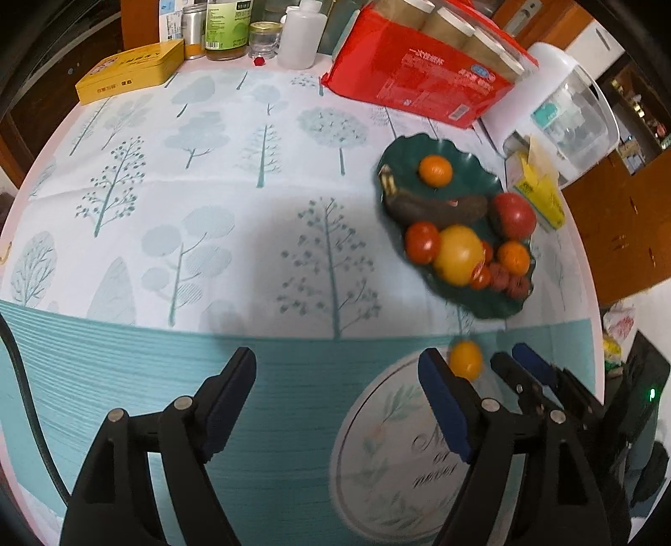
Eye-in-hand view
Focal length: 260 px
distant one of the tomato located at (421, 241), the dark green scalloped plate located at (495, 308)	dark green scalloped plate
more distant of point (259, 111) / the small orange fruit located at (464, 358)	point (259, 111)
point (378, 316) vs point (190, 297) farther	point (378, 316)
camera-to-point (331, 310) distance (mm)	203
